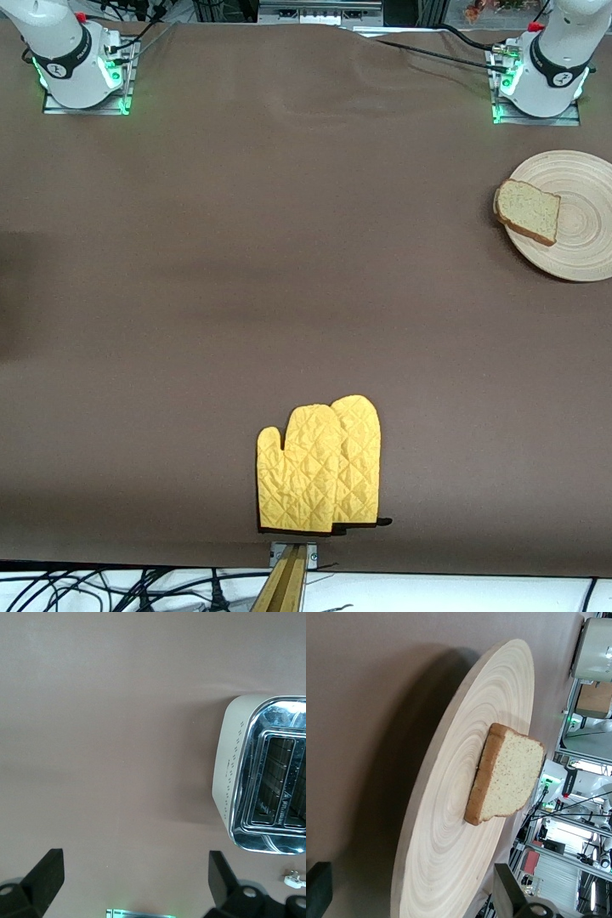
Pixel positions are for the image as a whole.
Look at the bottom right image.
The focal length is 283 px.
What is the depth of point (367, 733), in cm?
15.9
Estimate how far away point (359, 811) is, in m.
0.173
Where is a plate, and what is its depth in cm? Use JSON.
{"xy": [444, 832], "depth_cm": 27.1}
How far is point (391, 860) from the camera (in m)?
0.227
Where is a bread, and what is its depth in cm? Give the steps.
Position in the image: (509, 770)
Edge pixels: (494, 817), (519, 733)
Size in the image = √((519 - 494)² + (817 - 733)²) = 88 px
True size ≈ 10.3 cm
Depth = focal length · true size / size in the image = 283 · 10.3 / 88 = 33.1 cm
